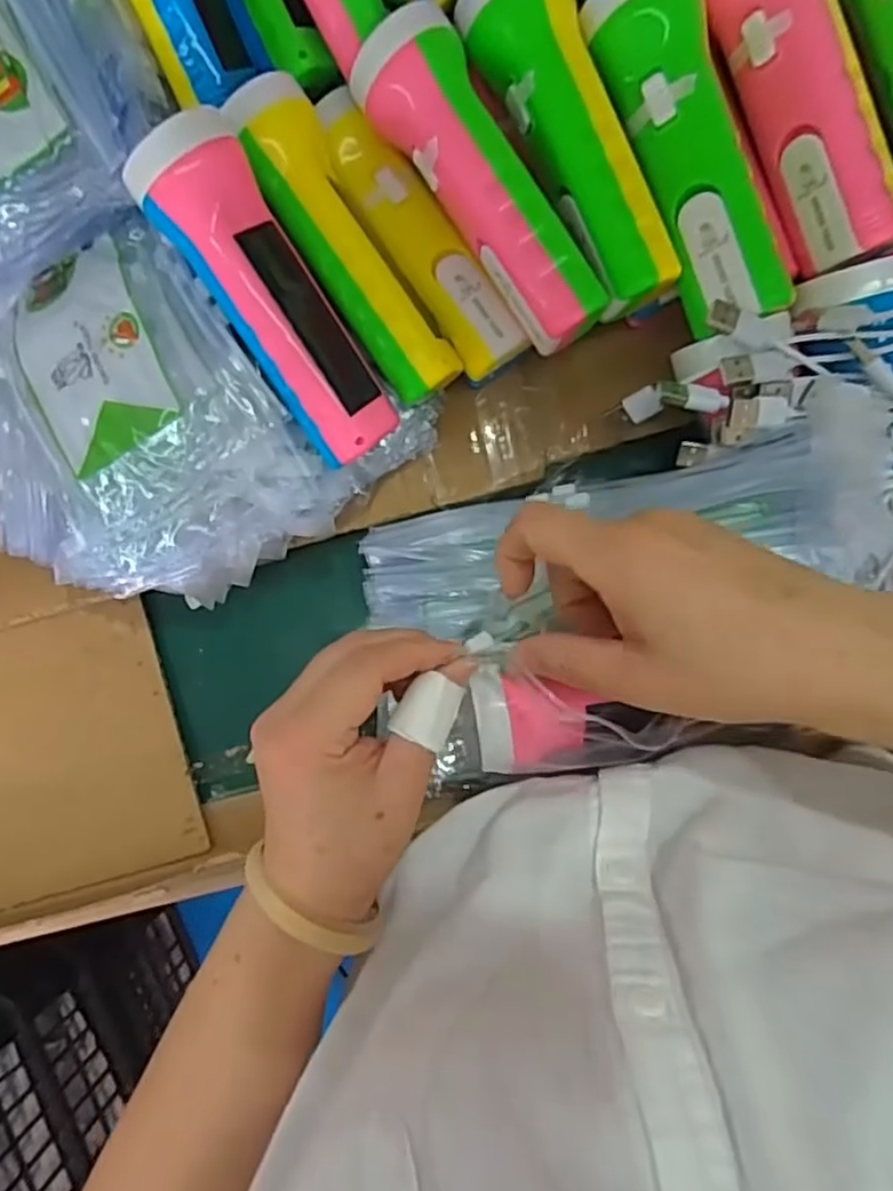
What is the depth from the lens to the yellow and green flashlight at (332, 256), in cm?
36.2
